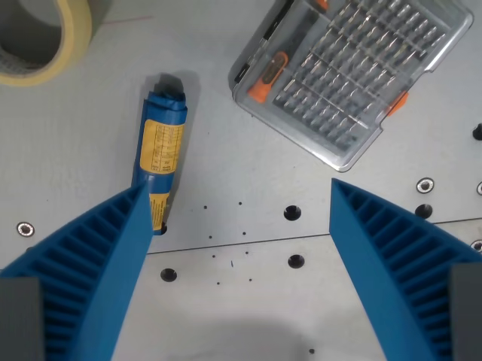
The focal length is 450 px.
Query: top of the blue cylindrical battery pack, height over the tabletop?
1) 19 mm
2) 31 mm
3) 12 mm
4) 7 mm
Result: 2)
